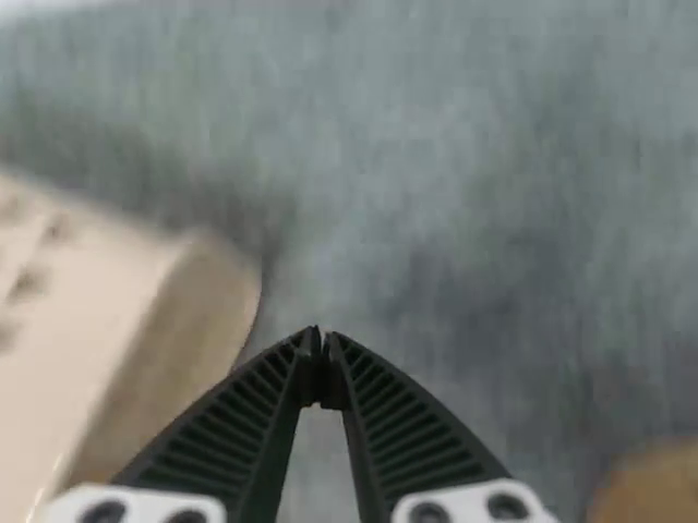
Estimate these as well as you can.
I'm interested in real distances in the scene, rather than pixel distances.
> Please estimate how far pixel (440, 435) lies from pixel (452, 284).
The estimated distance from pixel (452, 284) to pixel (440, 435) is 11.1 centimeters.
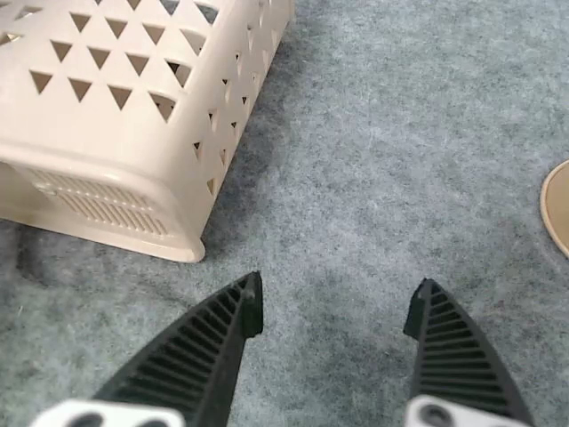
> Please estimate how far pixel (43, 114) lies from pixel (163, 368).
The estimated distance from pixel (163, 368) to pixel (43, 114) is 12.0 centimeters.
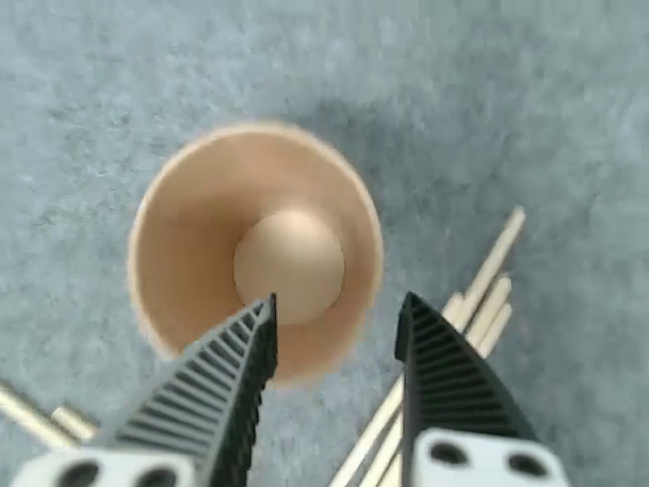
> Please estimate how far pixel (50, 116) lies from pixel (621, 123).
The estimated distance from pixel (621, 123) to pixel (50, 116) is 26.5 centimeters.
